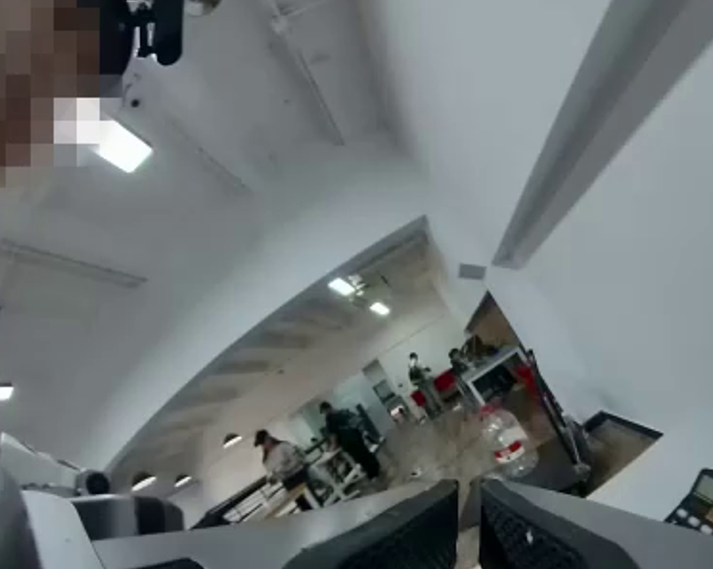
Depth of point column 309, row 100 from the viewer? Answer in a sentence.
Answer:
Measured from the camera, point column 309, row 100 is 6.7 feet away.
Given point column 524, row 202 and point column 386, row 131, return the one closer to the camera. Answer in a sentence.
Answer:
For point column 524, row 202 versus point column 386, row 131, closer to the camera is point column 524, row 202.
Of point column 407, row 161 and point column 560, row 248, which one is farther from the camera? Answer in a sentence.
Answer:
In terms of distance to the camera, between point column 560, row 248 and point column 407, row 161 the larger belongs to point column 407, row 161.
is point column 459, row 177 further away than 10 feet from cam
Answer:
no
